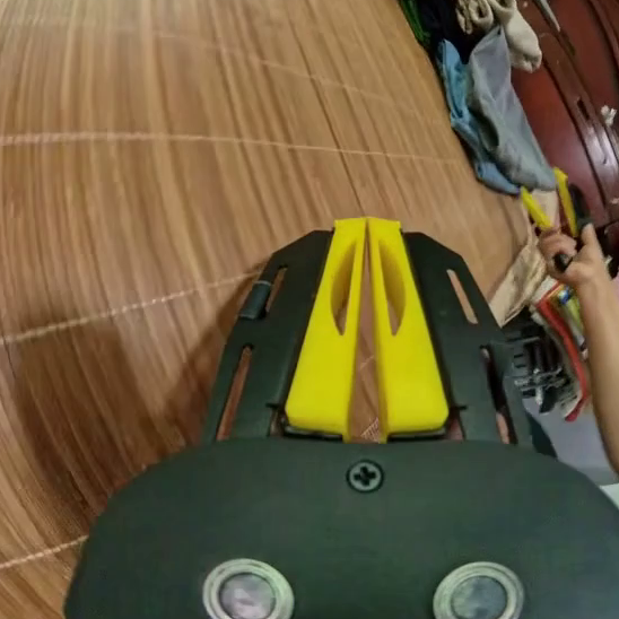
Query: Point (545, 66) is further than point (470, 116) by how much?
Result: Seen from the camera, point (545, 66) lies further off than point (470, 116) by about 0.155m.
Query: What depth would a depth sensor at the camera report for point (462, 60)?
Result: In camera coordinates, point (462, 60) has a depth of 0.445m.
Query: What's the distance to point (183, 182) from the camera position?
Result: Seen from the camera, point (183, 182) lies at a depth of 0.117m.
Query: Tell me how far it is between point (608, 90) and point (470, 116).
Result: From point (608, 90) to point (470, 116) it is 0.762m.
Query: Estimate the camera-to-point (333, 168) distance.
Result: Point (333, 168) lies at roughly 0.188m from the camera.
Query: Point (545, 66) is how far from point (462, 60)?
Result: A string stretched from point (462, 60) to point (545, 66) would measure 0.445m.
